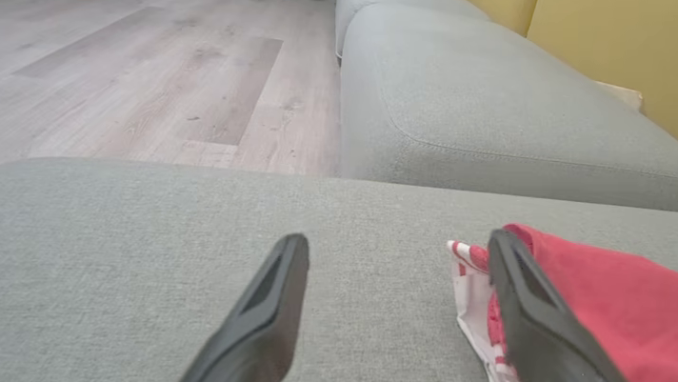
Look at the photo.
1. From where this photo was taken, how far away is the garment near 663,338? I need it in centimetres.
20.9
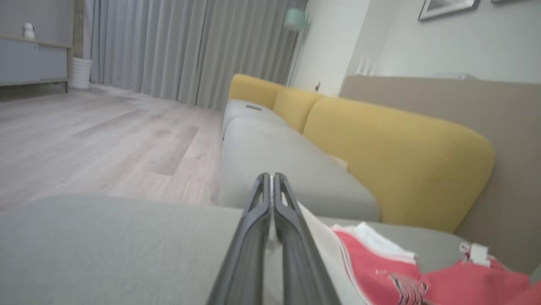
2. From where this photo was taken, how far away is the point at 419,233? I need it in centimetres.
55.4
